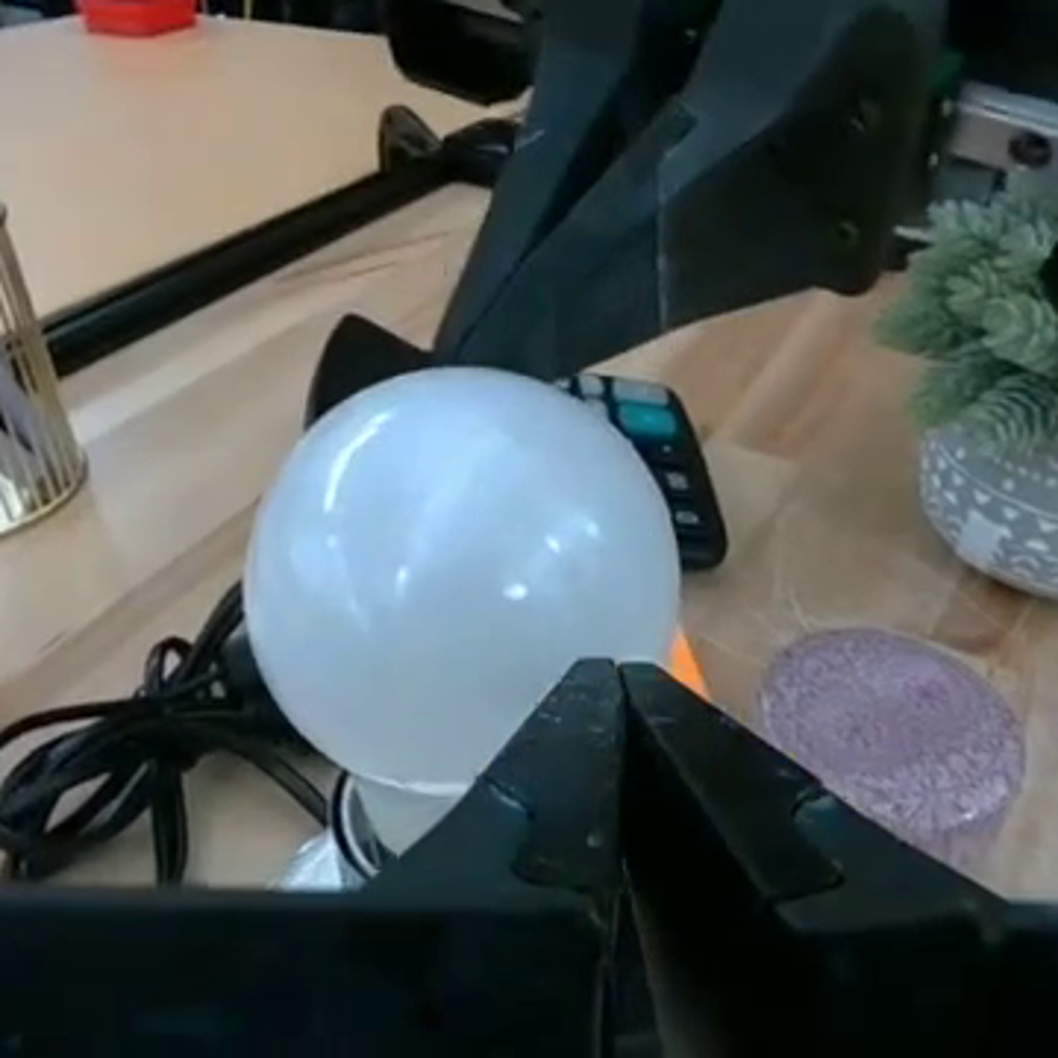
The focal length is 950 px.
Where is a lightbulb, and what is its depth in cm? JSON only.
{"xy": [462, 548], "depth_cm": 11.5}
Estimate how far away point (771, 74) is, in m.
0.137
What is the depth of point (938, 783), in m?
0.205
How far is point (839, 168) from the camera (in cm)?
15.0
